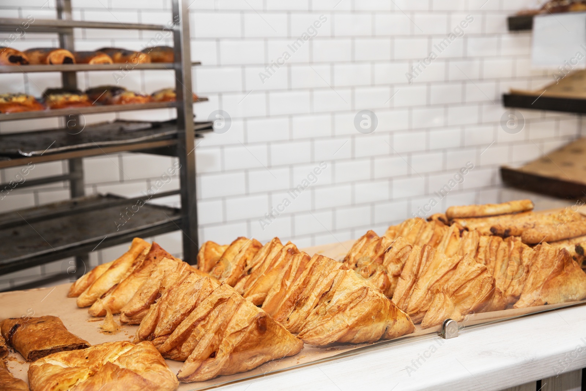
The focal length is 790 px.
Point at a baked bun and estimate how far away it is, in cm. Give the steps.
Pixel: (126, 55)
Endpoints: (98, 50), (150, 60)
Size in pixels = √((150 − 98)² + (60 − 50)²) = 53 px
Actual size ≈ 10.5 cm
Distance = focal length × actual size / size in pixels = 790 × 10.5 / 53 = 156.5 cm
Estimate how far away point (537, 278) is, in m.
1.25
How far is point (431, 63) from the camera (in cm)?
161.9
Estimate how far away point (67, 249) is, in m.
1.54
